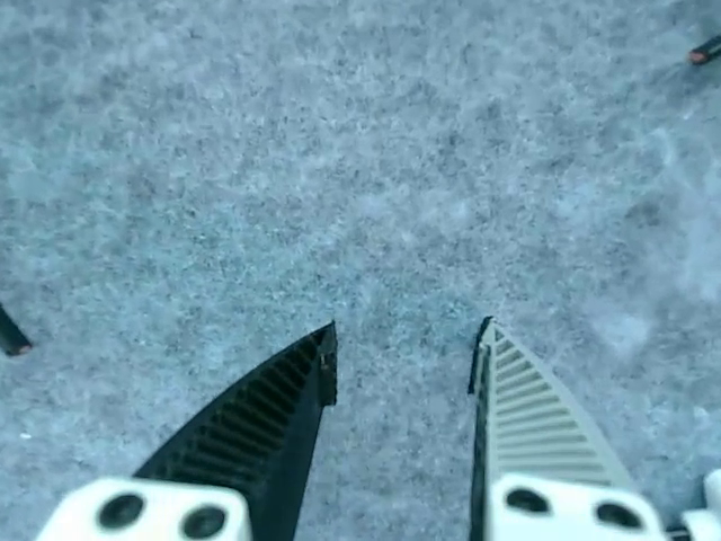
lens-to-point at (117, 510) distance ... 7.3 cm
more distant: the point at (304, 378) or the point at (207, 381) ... The point at (207, 381)
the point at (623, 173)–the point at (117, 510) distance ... 11.4 cm
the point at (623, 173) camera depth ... 11.1 cm
